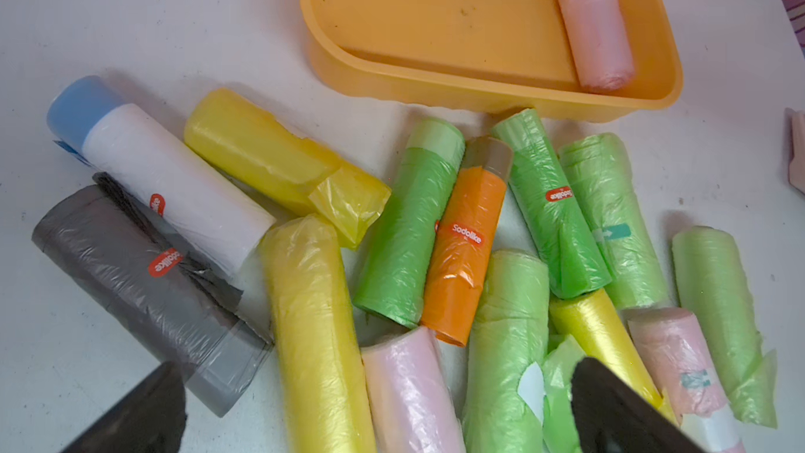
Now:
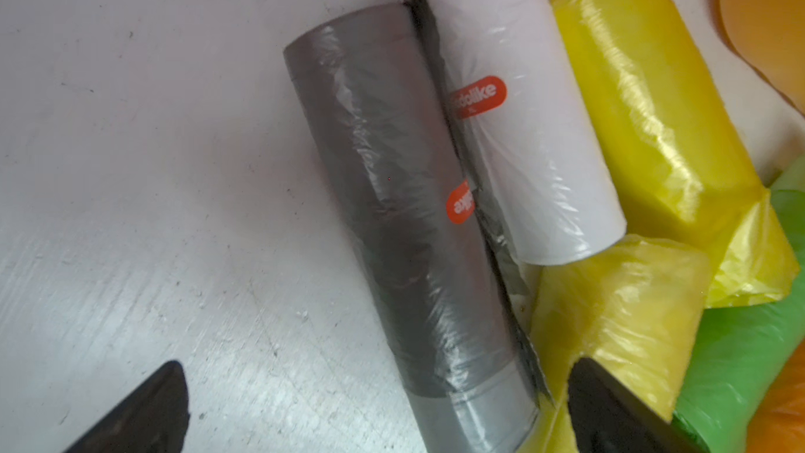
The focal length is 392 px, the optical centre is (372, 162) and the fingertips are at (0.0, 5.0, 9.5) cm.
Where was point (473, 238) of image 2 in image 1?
[179, 279]
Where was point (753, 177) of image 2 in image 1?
[330, 163]
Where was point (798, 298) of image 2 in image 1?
[416, 206]
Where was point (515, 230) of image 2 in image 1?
[216, 260]
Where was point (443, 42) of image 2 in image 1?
[125, 190]
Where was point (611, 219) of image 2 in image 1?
[257, 226]
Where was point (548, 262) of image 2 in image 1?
[236, 267]
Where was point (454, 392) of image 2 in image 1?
[198, 366]
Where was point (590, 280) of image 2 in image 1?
[267, 263]
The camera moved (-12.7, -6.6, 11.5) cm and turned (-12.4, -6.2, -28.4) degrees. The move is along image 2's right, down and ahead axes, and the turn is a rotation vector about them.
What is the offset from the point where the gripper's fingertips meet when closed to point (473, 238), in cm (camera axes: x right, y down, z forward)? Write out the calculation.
Same point in image 1: (179, 279)
Lens distortion: small
With the camera's turn undone = (179, 279) rotated by (12.4, 6.2, 28.4) degrees = (220, 103)
Parallax in x = 220 - 473 = -253 px
Pixels from centre = 220 - 372 = -152 px
Depth = (focal length · move right - pixels from centre · move ahead) / parallax = (392 · (-12.7) - (-152) · 11.5) / (-253) = (-4978.4 - (-1748)) / (-253) = -3230.4 / (-253) = 12.8 cm
Right of the camera ≈ 3.3 cm
Down from the camera ≈ 2.3 cm
From the fingertips = (right, down, depth) - fingertips = (3.3, 2.3, 12.8) - (0.0, 5.0, 9.5) = (3.3, -2.7, 3.3) cm
Would the fingertips close on that exact spot? no
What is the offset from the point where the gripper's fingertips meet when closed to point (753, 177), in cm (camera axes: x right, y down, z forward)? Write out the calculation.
Same point in image 1: (330, 163)
Lens distortion: small
With the camera's turn undone = (330, 163) rotated by (12.4, 6.2, 28.4) degrees = (396, 70)
Parallax in x = 396 - 753 = -357 px
Pixels from centre = 396 - 372 = 24 px
Depth = (focal length · move right - pixels from centre · move ahead) / parallax = (392 · (-12.7) - 24 · 11.5) / (-357) = (-4978.4 - 276) / (-357) = -5254.4 / (-357) = 14.7 cm
Right of the camera = (x - centre x) · depth / focal length = (753 - 372) · 14.7 / 392 = 14.3 cm
Down from the camera = (y - centre y) · depth / focal length = (177 - 162) · 14.7 / 392 = 0.6 cm
From the fingertips = (right, down, depth) - fingertips = (14.3, 0.6, 14.7) - (0.0, 5.0, 9.5) = (14.3, -4.4, 5.2) cm
Would the fingertips close on that exact spot? no
